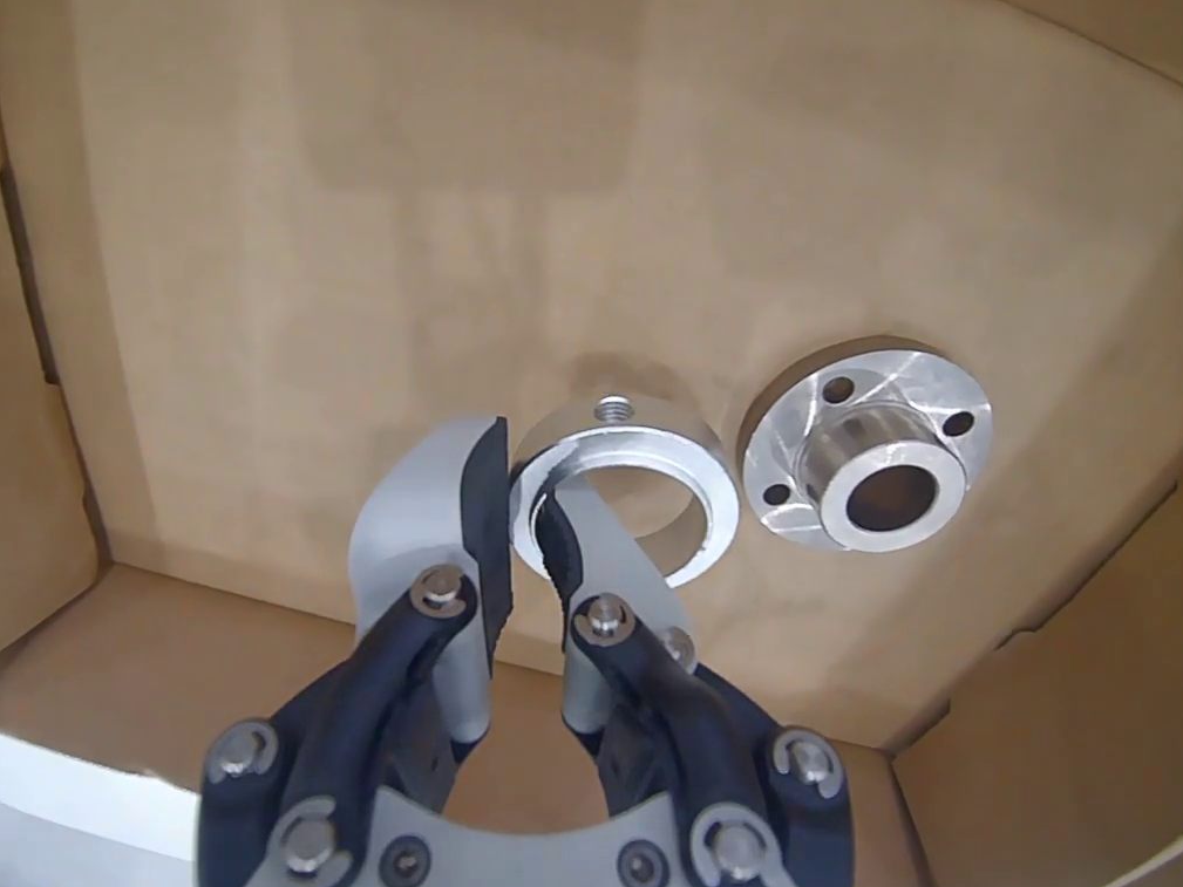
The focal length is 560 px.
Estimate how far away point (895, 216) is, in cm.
11.1
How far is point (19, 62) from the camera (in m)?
0.11
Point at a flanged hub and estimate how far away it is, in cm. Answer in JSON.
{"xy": [849, 444], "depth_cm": 11.8}
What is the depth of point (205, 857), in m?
0.06
